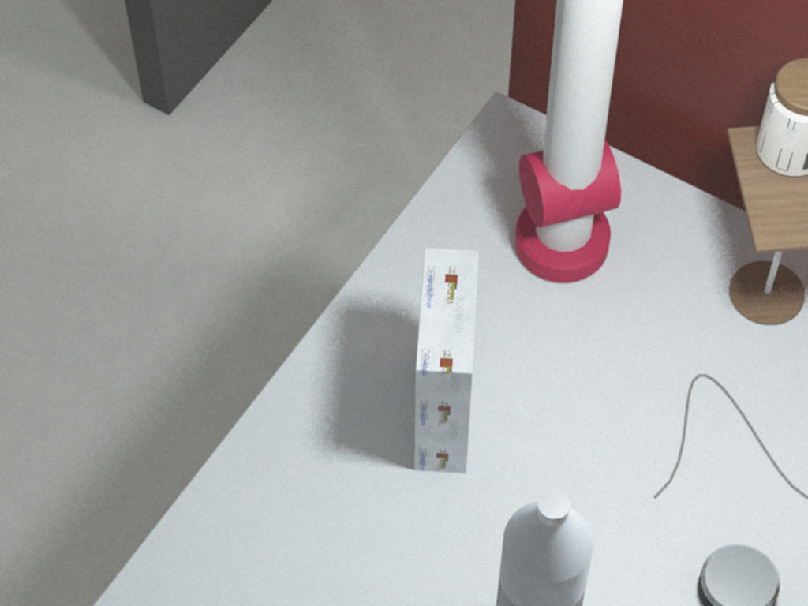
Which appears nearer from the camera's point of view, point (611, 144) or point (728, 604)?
point (728, 604)

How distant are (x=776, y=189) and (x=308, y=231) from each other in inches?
46.50

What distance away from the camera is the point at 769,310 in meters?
2.21

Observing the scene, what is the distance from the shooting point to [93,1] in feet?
11.00

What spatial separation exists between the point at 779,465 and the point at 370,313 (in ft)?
1.67

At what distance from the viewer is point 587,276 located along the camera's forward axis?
2.24 meters

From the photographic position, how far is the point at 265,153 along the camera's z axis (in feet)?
10.38

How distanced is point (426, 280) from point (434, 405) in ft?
0.44

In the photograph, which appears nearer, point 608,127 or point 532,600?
point 532,600

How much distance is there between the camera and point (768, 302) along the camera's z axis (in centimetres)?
221.4

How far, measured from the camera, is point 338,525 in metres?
2.06

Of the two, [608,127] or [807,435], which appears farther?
[608,127]

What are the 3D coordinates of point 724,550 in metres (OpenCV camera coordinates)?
(0.347, 0.268, 2.006)

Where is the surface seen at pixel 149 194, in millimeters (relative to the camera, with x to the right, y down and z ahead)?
(-427, -182, 3116)

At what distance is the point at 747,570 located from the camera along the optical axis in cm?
199.3

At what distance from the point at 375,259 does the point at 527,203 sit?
8.08 inches

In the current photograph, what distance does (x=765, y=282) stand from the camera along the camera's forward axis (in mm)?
2230
